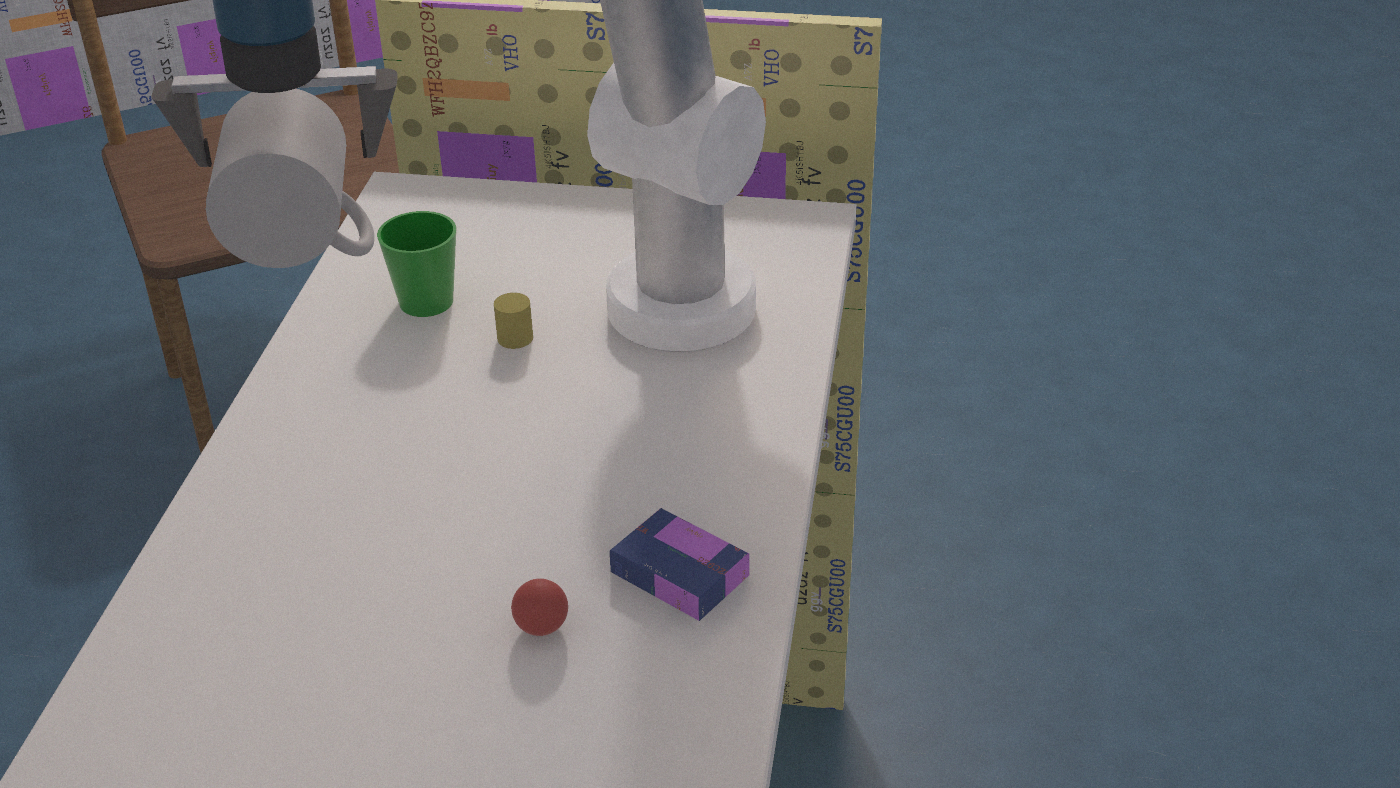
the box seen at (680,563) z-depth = 1.2 m
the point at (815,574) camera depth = 2.2 m
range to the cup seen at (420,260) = 1.5 m
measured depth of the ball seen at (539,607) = 1.2 m
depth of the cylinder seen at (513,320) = 1.5 m
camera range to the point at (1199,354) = 2.9 m
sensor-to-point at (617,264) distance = 1.5 m
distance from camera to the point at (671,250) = 1.5 m
